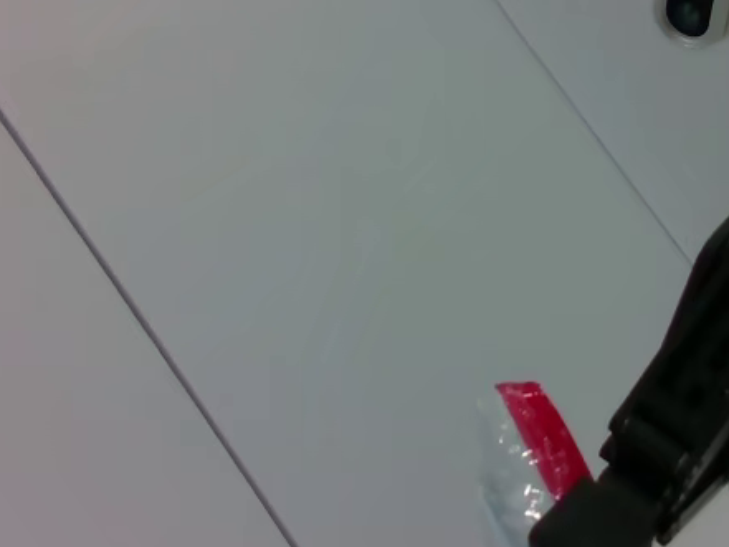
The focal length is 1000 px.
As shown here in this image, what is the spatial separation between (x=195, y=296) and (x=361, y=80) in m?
0.176

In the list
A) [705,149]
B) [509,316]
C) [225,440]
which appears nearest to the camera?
[225,440]

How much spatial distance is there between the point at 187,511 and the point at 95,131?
0.610 ft

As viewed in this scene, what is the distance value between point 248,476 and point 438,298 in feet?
0.501

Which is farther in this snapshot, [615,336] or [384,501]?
[615,336]

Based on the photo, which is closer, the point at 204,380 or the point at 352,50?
the point at 204,380

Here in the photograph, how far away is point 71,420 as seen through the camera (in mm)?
438

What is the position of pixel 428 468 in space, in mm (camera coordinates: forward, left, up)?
(520, -33, -100)

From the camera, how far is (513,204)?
1.997 feet

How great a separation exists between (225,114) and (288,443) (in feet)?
0.575

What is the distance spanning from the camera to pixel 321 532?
479mm

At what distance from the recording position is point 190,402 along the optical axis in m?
0.468

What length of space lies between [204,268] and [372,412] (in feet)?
0.368

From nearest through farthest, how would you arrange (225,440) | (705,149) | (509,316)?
(225,440), (509,316), (705,149)

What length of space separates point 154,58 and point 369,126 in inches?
5.01

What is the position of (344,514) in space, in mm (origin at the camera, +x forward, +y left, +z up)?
(488, 9, -116)

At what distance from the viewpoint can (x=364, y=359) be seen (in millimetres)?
523

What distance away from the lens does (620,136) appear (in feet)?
2.207

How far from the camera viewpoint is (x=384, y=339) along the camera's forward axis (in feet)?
1.748

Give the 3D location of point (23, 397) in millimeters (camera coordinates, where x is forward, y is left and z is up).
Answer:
(432, 143, -52)

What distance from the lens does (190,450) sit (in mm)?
460

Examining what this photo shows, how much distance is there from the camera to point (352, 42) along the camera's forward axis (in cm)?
59.0

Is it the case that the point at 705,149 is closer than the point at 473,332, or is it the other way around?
the point at 473,332
